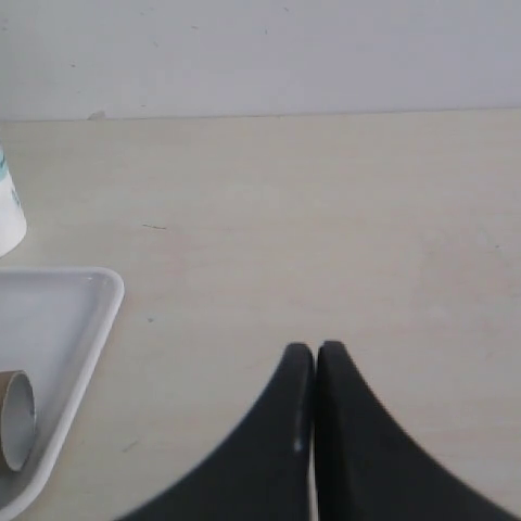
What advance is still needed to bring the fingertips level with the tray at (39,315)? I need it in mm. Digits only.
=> 225
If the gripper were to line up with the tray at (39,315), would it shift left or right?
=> left
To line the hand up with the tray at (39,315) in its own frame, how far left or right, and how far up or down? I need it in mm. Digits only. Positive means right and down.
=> -187, 105
